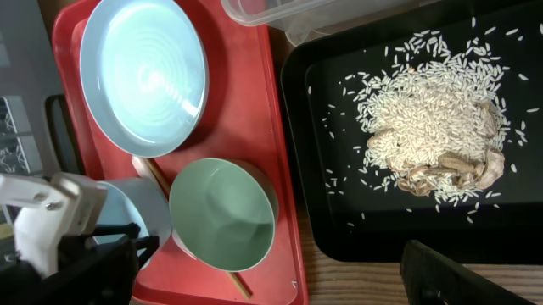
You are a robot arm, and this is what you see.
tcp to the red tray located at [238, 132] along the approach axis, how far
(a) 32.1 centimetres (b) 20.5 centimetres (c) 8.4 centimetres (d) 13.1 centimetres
(b) 20.5 centimetres

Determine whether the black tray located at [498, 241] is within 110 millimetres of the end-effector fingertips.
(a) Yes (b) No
(b) No

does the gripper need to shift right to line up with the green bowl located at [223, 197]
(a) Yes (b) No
(b) No

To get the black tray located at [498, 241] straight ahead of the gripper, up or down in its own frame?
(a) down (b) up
(a) down

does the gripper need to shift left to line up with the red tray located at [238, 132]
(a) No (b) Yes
(b) Yes

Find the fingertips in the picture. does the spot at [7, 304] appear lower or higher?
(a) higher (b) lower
(b) lower

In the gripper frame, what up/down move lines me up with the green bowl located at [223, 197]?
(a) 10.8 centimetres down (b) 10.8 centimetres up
(a) 10.8 centimetres down

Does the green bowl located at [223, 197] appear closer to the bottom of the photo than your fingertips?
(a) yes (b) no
(b) no

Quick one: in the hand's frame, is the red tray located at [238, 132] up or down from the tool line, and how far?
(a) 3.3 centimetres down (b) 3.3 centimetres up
(a) 3.3 centimetres down

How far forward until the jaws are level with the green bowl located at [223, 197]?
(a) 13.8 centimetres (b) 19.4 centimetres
(b) 19.4 centimetres

